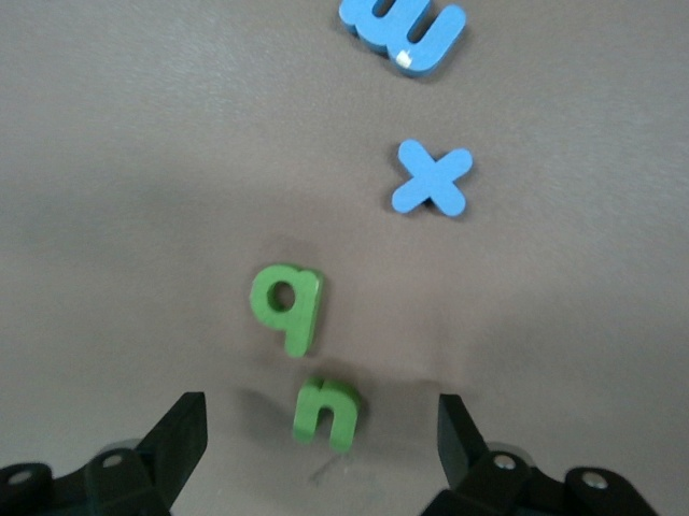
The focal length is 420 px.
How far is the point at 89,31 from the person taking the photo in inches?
5.89

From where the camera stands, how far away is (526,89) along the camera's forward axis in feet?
0.447

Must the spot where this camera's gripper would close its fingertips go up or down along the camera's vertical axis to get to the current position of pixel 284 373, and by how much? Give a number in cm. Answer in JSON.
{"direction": "up", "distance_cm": 1.9}

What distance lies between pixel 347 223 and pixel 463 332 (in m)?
0.058

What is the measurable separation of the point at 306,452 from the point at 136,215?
0.372 ft

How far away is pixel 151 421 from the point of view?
0.560 feet

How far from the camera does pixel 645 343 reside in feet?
0.471

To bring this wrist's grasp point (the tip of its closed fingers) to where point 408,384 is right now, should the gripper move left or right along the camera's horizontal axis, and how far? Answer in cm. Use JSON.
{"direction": "right", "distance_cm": 3.3}

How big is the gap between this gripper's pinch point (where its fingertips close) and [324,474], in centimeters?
2.2

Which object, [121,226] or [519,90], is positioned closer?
[519,90]

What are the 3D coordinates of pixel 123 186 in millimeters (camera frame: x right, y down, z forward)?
(-85, -29, 157)

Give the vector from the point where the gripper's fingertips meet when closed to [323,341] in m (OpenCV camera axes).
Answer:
(0.001, -0.033, -0.007)

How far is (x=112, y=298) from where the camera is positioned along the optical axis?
0.539 ft

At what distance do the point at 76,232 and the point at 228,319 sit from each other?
0.226 ft

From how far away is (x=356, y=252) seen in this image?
5.93 inches

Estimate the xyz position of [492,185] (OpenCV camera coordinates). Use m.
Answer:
(0.049, -0.026, 0.142)

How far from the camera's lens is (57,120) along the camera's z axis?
0.511 feet

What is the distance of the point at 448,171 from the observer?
0.443ft

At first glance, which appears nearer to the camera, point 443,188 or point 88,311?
point 443,188

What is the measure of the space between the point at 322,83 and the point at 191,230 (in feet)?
0.236

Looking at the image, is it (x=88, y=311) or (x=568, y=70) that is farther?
(x=88, y=311)

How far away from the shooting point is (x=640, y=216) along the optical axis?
13.8 centimetres

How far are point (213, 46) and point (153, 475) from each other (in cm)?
13.8

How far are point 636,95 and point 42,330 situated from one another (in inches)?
9.29

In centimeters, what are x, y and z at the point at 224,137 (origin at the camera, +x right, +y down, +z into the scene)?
(-4.4, -4.5, 15.0)
